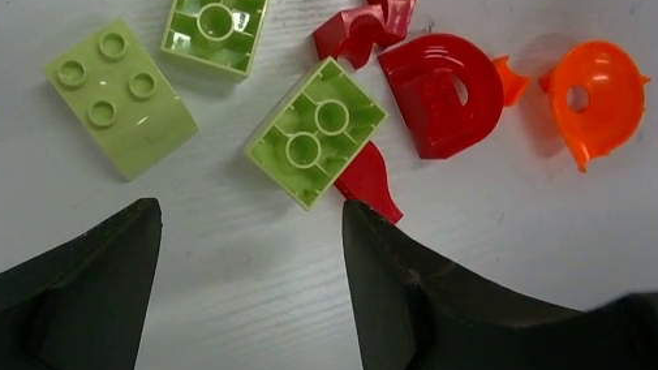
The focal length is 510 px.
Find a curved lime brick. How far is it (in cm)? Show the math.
Position in the image: (108, 78)
Opposite edges: (82, 43), (163, 156)
Size in pixels = √((163 - 82)² + (156 - 43)²) = 139 px
Real size ≈ 4.7 cm
Distance from the camera = focal length × real size / size in pixels = 510 × 4.7 / 139 = 17.2 cm
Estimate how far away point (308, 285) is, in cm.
20.5
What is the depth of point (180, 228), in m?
0.194
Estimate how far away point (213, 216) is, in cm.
19.7
